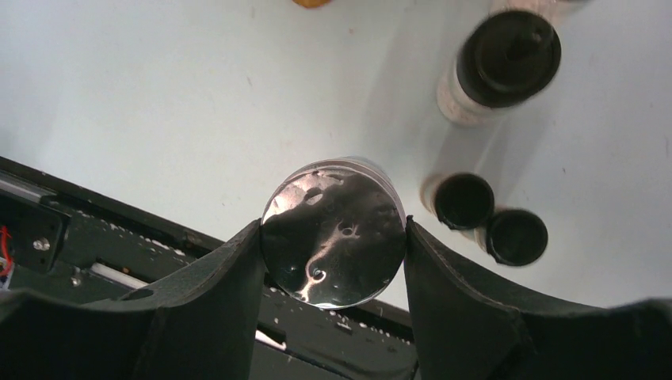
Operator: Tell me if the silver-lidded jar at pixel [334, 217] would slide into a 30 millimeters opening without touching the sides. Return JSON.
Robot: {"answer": false}
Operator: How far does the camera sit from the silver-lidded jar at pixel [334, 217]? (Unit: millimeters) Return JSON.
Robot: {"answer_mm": 129}
